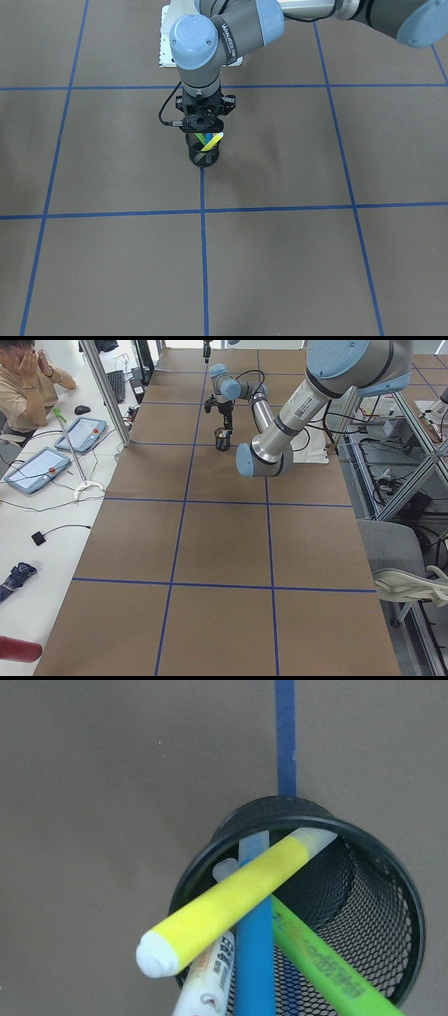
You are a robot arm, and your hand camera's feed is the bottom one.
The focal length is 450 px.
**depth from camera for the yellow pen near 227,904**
Close to 15.9 cm.

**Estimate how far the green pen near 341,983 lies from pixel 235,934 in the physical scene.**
That's roughly 4.4 cm.

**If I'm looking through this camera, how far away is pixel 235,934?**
Its depth is about 18.0 cm.

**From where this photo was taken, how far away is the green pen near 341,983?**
16.0 cm or so.

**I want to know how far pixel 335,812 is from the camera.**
About 24.0 cm from the camera.

